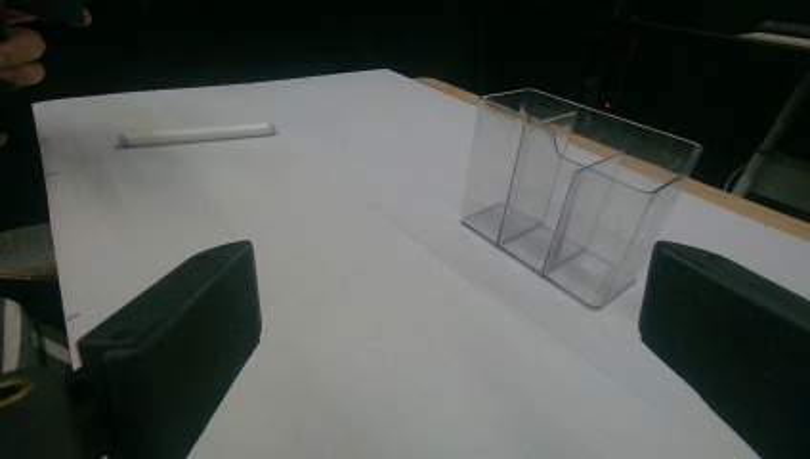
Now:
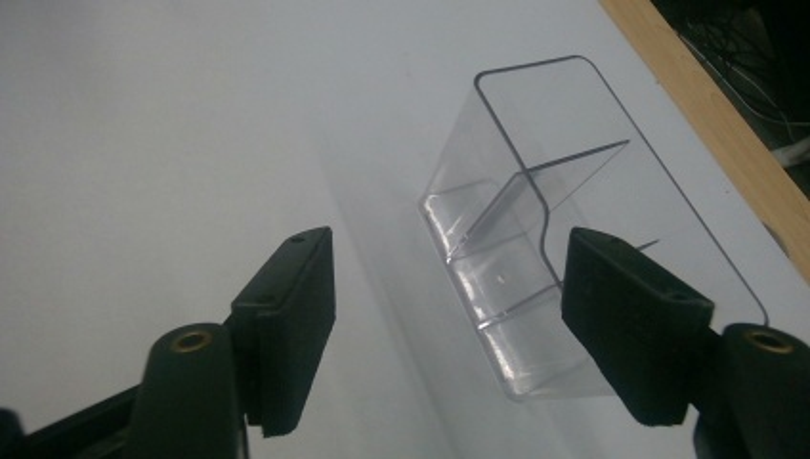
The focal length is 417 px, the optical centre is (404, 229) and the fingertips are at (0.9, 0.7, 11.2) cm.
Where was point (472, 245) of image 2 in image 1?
[508, 234]
